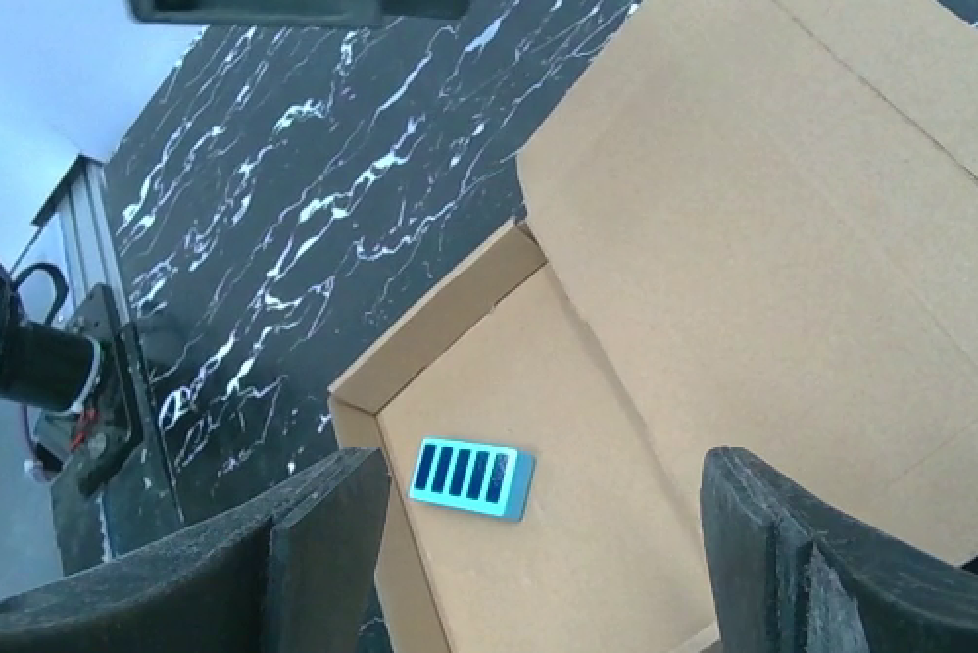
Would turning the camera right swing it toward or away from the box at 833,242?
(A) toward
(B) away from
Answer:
A
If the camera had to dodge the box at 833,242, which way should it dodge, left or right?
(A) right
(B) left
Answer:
B
